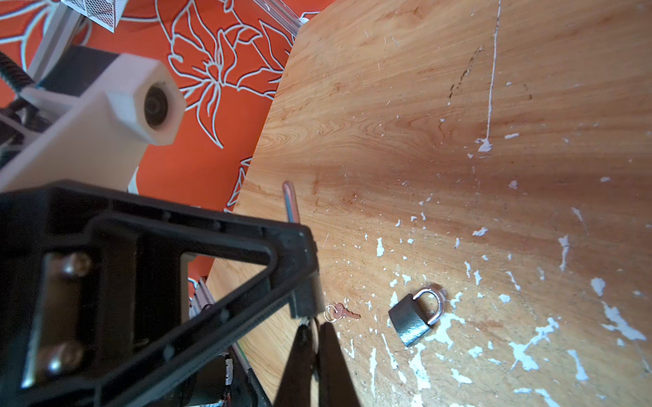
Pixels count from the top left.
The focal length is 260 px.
Depth reading at the surface at (360, 44)?
Options: 312 mm | 452 mm | 149 mm | 216 mm
452 mm
Is the surface at (267, 73) less than 1000 mm from the camera?
Options: No | Yes
Yes
Please tell me the depth of the surface at (485, 77) as seen from the camera.
Options: 260 mm | 139 mm
260 mm
Checking: how far is the surface at (328, 164) from my camera right now?
Options: 729 mm | 237 mm | 135 mm | 416 mm
416 mm
Roughly how much farther back than the surface at (520, 350) is the surface at (507, 8)?
Options: 168 mm | 78 mm
78 mm
What's the depth to the surface at (288, 100)?
Options: 338 mm | 617 mm
617 mm
I need the actual distance from the surface at (328, 164) to the surface at (267, 73), not the on-screen one.
Options: 2197 mm | 464 mm | 1009 mm | 4781 mm
464 mm
